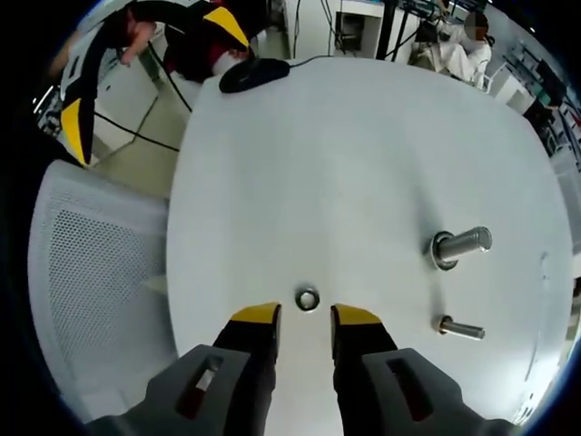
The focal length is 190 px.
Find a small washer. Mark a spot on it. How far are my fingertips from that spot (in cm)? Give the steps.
Where the fingertips would meet: pixel (302, 310), depth ≈ 12.5 cm
Small washer: pixel (308, 298), depth ≈ 14.2 cm
Forward = object depth − fingertip depth = 14.2 − 12.5 = 1.7 cm
Right of the fingertips ≈ 0.5 cm
Down from the fingertips ≈ -0.2 cm
Distance = √(forward² + right² + down²) = √(1.7² + 0.5² + (-0.2)²) = 1.8 cm
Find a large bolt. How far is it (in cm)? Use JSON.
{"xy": [458, 246], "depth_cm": 10.2}
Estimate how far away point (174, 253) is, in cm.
16.2
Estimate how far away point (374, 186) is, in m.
0.167
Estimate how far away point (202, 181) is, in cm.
18.2
